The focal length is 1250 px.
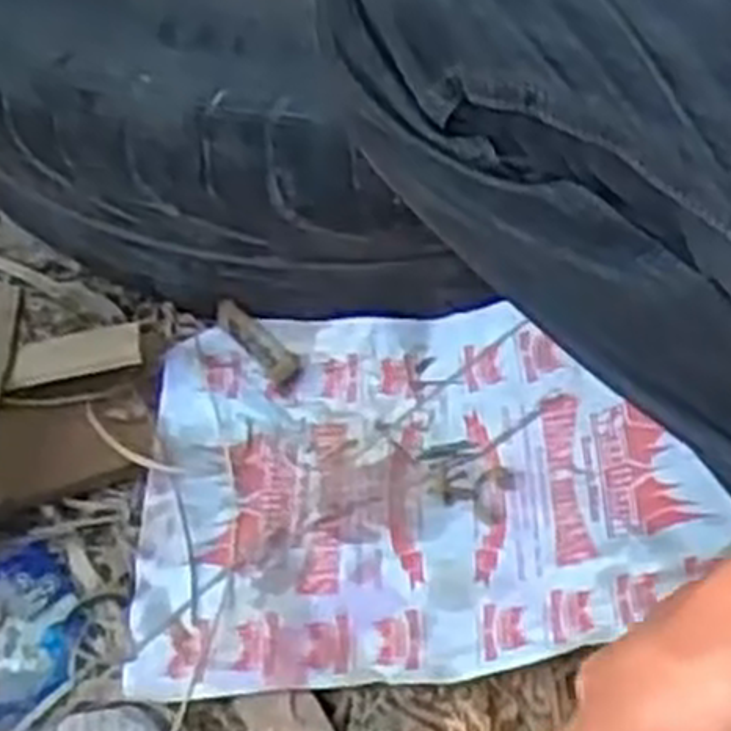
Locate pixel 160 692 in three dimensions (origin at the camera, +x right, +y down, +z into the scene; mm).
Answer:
(-91, 148, 607)

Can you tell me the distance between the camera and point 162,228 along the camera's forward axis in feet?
2.14

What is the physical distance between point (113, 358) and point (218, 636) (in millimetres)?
153

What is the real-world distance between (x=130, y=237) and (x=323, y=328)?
11.3 centimetres

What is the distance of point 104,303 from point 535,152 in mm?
401

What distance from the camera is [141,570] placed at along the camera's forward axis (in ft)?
2.09

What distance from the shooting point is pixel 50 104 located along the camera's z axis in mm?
619

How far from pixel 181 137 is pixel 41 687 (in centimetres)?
26.7

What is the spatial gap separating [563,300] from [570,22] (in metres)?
0.11

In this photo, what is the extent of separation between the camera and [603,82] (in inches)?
14.78

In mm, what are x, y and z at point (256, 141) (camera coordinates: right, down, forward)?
(-51, -107, 599)

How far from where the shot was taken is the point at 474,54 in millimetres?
390

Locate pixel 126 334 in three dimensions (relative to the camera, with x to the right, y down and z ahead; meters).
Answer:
(-0.121, -0.017, 0.663)

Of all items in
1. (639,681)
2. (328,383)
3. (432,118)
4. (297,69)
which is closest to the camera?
(639,681)

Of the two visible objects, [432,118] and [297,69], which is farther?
[297,69]

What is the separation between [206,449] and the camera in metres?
0.68

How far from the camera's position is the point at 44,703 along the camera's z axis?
0.62 m

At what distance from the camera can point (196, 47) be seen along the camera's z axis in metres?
0.59

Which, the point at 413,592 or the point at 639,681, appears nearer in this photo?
the point at 639,681

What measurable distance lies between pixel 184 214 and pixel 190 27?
0.09 meters

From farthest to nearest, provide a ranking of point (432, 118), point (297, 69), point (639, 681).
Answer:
point (297, 69) → point (432, 118) → point (639, 681)

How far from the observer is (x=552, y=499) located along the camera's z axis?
64.2 centimetres
